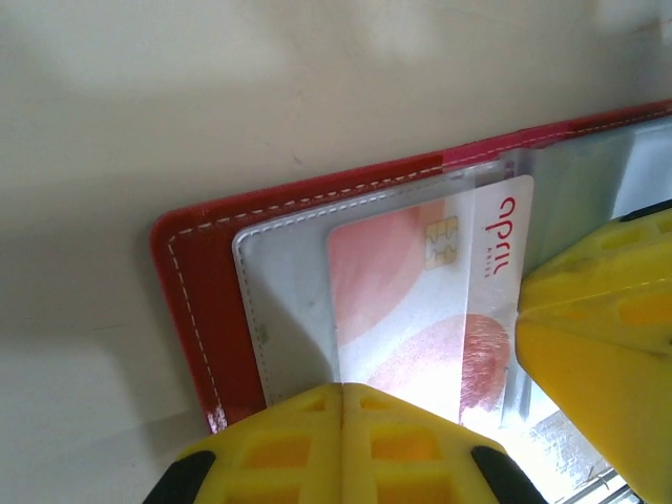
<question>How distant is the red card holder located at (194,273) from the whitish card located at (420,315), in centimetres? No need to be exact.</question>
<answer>About 5 centimetres apart.</answer>
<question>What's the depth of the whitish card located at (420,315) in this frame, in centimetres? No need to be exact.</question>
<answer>Its depth is about 10 centimetres.</answer>
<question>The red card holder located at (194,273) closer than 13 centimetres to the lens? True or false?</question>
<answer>true</answer>
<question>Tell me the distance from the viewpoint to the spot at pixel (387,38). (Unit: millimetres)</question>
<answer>Estimated at 75 millimetres.</answer>
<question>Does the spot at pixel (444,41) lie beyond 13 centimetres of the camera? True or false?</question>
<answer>false</answer>
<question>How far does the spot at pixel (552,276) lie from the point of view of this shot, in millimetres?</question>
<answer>It's roughly 110 millimetres from the lens.</answer>
